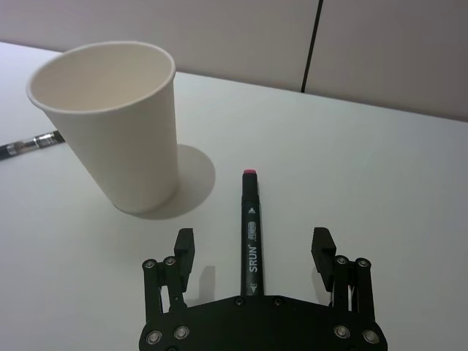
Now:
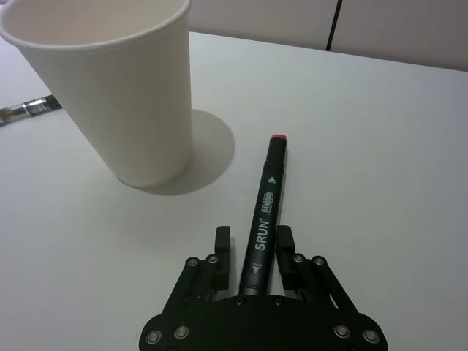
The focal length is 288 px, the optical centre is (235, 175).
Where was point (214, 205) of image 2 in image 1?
[195, 228]
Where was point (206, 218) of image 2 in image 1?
hidden
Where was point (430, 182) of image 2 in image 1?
[378, 209]
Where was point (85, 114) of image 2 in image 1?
[90, 156]
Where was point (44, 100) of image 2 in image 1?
[52, 134]
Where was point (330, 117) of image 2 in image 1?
[298, 152]
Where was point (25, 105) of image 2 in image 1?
[36, 139]
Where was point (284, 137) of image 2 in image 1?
[254, 171]
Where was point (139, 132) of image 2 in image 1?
[133, 169]
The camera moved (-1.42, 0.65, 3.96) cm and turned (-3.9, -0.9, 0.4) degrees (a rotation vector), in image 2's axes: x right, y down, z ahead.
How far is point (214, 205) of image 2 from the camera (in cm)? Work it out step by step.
Same point in image 1: (195, 228)
Lens distortion: small
Without the rotation = (195, 228) rotated by (3.9, 0.9, -0.4) degrees = (200, 208)
Parallax in x = 200 - 214 = -14 px
Pixels from centre = 200 - 235 = -35 px
Depth = (focal length * move right - pixels from centre * move ahead) / parallax = (288 * (-1.42) - (-35) * 3.96) / (-14) = (-408.96 - (-138.6)) / (-14) = -270.36 / (-14) = 19.3 cm
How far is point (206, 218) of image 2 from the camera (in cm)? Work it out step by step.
Same point in image 1: hidden, so can't triangulate
Estimated depth ~ 19.4 cm
